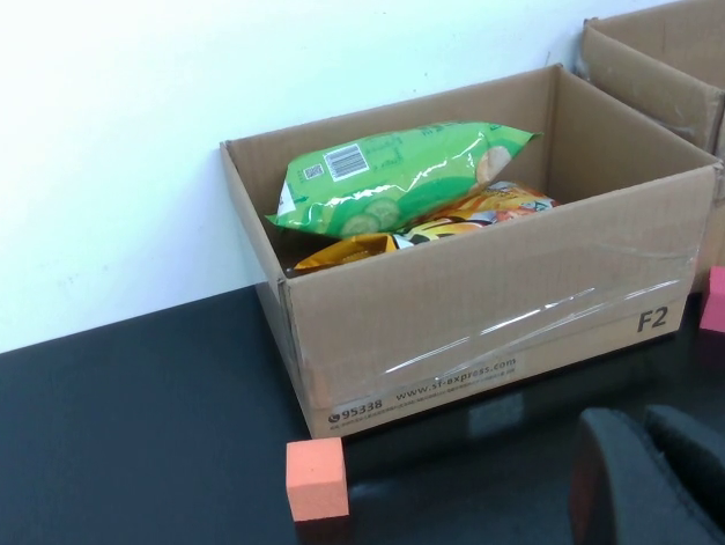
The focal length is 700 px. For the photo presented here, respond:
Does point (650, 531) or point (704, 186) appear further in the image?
point (704, 186)

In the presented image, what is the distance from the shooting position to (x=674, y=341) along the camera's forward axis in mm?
575

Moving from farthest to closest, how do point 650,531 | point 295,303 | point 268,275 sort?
point 268,275 > point 295,303 > point 650,531

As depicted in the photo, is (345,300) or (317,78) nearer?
(345,300)

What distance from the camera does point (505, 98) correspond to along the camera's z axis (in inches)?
25.06

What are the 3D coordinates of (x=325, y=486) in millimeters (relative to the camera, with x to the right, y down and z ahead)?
(-24, 137, 445)

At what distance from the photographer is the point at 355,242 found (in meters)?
0.546

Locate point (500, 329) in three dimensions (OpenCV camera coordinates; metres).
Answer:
(0.098, 0.040, 0.496)

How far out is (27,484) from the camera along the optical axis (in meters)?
0.504

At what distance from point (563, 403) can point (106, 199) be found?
40.1 centimetres

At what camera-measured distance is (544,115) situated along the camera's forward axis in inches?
25.96

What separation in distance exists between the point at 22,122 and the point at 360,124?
10.41 inches

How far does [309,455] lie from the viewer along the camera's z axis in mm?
461

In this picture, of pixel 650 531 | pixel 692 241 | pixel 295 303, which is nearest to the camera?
pixel 650 531

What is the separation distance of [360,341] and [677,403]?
24.9cm

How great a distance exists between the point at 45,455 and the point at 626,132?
20.33 inches

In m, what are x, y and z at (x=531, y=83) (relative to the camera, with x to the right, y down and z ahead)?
(0.152, -0.170, 0.637)

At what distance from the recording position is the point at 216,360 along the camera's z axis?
0.596 metres

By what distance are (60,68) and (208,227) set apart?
17.8 cm

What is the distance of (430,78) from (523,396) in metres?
0.285

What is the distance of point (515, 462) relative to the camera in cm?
48.7

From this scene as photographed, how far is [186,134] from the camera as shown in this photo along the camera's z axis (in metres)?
0.574

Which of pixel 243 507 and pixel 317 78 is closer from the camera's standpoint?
pixel 243 507
